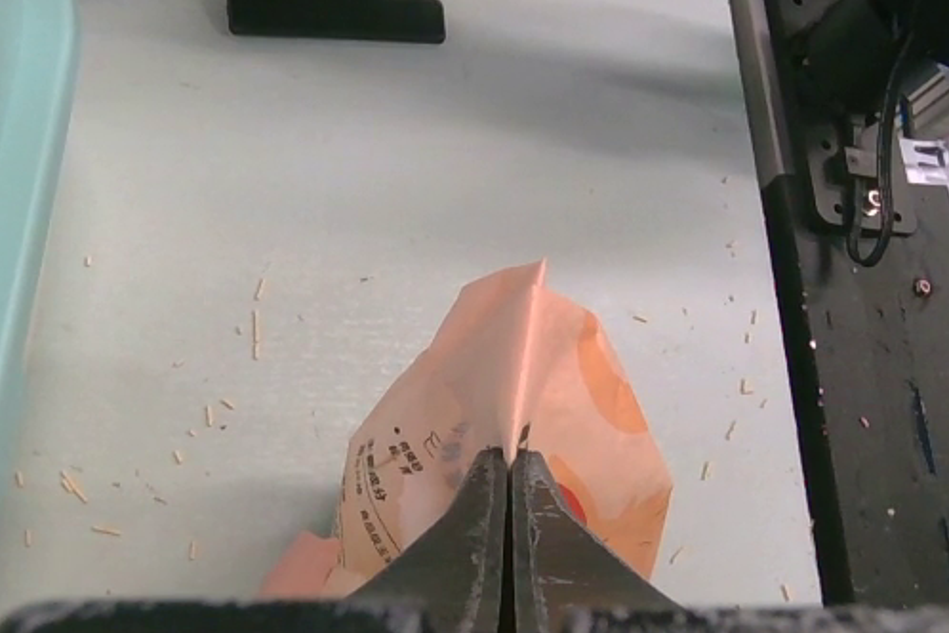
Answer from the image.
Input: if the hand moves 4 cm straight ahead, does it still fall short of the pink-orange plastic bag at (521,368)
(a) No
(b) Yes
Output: (a) No
